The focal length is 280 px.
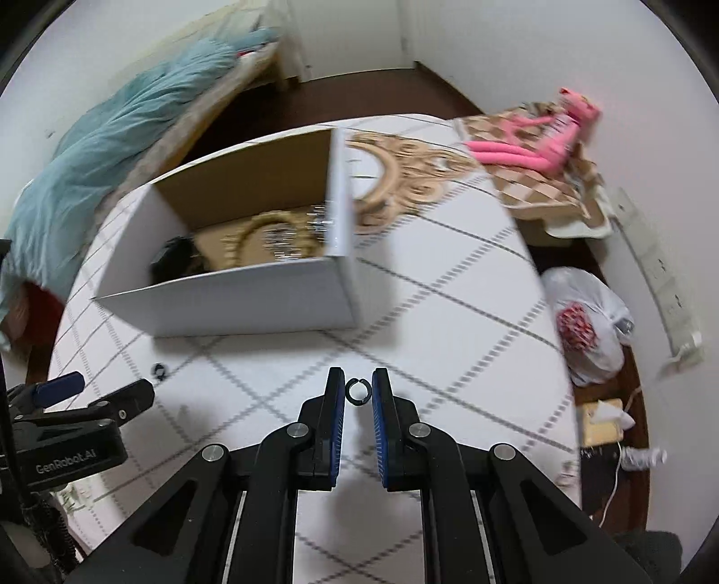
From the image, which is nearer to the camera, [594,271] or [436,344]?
[436,344]

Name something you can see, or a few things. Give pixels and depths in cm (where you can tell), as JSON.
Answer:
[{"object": "checked tablecloth", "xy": [450, 287], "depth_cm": 17.3}, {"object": "white box", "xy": [252, 296], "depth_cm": 13.1}, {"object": "small dark ring", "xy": [358, 392]}]

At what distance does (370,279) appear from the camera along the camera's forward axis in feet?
0.605

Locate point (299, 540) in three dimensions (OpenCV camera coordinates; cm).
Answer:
(-3.2, 13.2, 11.1)

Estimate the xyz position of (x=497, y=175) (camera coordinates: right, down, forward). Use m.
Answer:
(0.336, -0.311, 0.552)

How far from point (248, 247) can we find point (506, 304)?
197 mm

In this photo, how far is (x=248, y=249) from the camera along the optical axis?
210mm

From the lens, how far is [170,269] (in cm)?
19.5

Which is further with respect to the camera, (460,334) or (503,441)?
(460,334)

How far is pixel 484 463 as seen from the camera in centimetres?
6.1

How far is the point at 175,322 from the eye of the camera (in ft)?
0.515

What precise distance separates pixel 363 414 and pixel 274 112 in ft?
6.187

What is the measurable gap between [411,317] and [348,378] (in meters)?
0.053

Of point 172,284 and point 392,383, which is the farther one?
point 392,383

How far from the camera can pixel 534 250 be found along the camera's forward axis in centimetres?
66.3

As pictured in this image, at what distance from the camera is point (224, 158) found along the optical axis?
0.175m

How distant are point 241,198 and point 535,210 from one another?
0.571m

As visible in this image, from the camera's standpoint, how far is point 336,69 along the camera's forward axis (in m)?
1.623
